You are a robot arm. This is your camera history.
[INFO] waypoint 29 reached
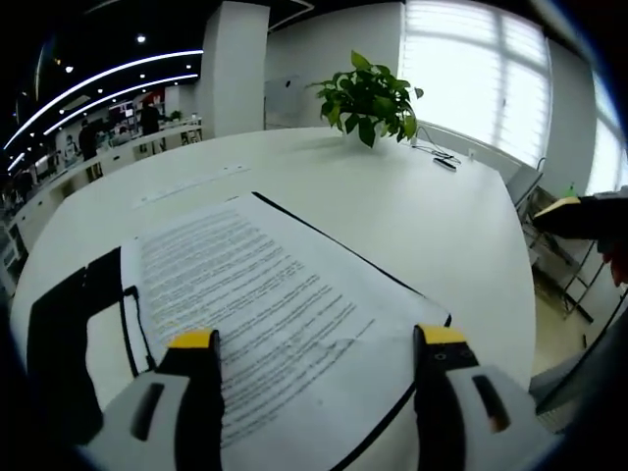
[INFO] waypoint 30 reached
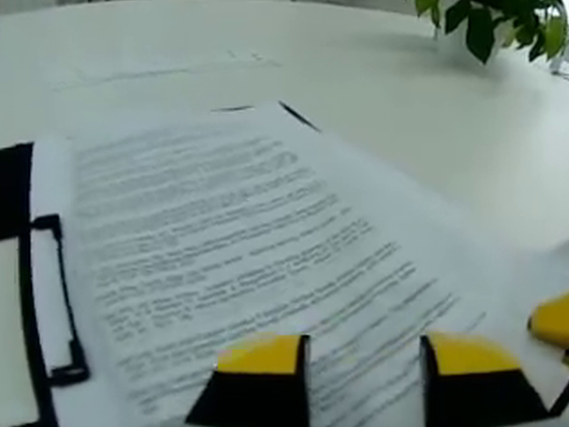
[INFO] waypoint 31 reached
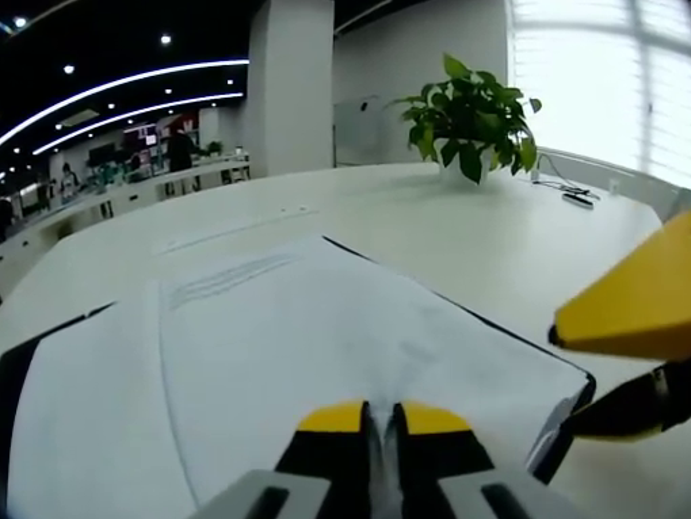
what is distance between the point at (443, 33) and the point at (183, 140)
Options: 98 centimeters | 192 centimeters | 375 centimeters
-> 375 centimeters
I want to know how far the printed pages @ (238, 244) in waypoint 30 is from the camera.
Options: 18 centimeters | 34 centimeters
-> 18 centimeters
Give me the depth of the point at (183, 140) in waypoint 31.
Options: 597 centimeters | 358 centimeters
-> 358 centimeters
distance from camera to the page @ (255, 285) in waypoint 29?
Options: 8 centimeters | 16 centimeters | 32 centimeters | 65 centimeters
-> 16 centimeters
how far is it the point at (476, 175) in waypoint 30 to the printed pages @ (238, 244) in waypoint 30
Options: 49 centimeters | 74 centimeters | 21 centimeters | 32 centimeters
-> 21 centimeters
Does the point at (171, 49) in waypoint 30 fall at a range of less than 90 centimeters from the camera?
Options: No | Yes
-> Yes
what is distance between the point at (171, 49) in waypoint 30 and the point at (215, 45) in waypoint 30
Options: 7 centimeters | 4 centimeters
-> 7 centimeters
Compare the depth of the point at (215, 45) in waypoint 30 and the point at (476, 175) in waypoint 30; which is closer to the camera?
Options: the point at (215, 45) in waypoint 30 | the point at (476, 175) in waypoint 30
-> the point at (476, 175) in waypoint 30
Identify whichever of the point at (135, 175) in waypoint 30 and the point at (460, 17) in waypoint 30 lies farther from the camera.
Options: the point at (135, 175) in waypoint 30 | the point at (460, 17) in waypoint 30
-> the point at (460, 17) in waypoint 30
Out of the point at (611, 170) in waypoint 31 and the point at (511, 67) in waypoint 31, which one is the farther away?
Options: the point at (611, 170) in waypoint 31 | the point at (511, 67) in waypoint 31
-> the point at (511, 67) in waypoint 31
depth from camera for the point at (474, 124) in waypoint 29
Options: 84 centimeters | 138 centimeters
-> 138 centimeters
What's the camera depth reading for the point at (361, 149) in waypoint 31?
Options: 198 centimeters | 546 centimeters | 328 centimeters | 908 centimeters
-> 328 centimeters
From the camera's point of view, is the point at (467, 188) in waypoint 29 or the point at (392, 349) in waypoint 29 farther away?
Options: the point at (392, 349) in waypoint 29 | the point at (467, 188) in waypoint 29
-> the point at (467, 188) in waypoint 29
